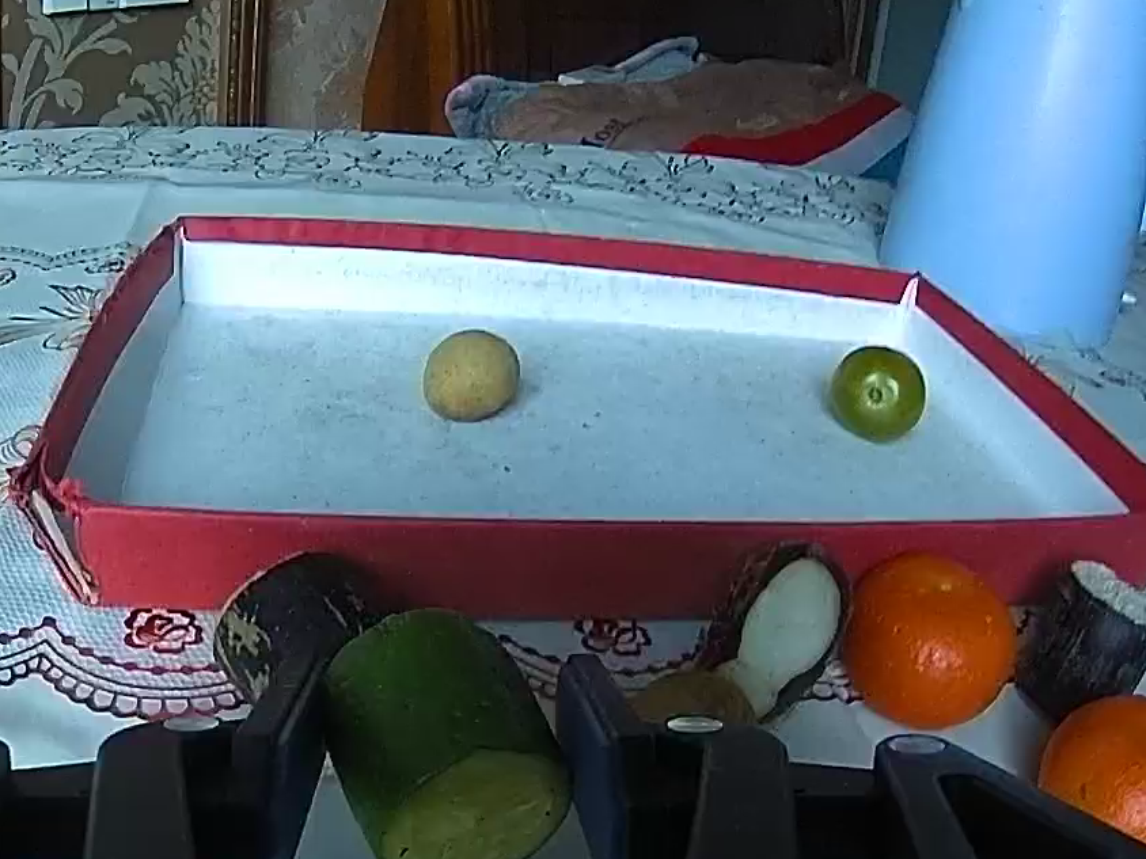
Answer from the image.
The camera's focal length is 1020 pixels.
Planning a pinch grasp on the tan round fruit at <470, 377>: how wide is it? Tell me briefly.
roughly 2.9 centimeters

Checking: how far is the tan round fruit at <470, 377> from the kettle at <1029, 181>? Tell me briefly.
Roughly 34.4 centimeters.

